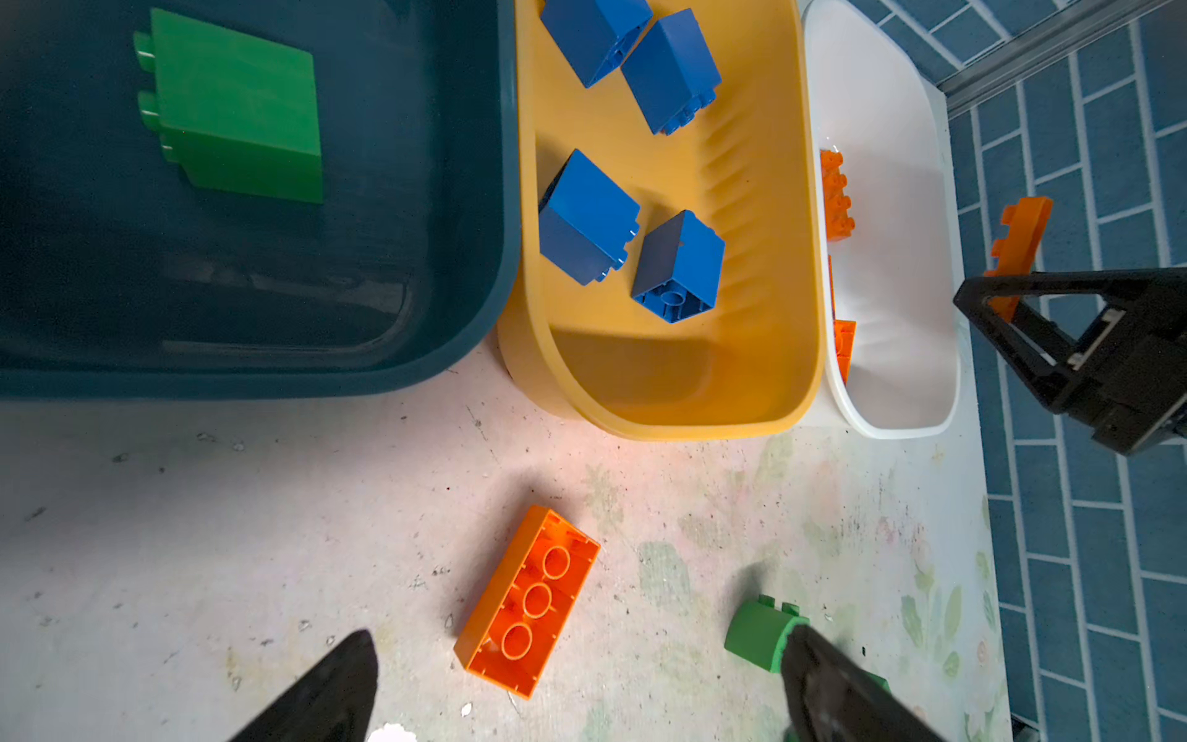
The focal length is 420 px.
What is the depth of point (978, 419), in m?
0.476
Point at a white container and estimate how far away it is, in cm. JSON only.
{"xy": [867, 96], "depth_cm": 30.0}
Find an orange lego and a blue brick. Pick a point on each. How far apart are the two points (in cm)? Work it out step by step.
Orange lego: pixel (504, 645), depth ≈ 17.1 cm
Blue brick: pixel (669, 70), depth ≈ 22.0 cm
Difference across the image ≈ 26.8 cm
Depth difference = 22.0 − 17.1 = 4.9 cm
Distance = √(difference across the image² + depth difference²) = √(26.8² + 4.9²) = 27.2 cm
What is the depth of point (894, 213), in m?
0.316
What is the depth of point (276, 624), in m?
0.146
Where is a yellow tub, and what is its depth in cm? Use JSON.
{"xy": [719, 375], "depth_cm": 24.7}
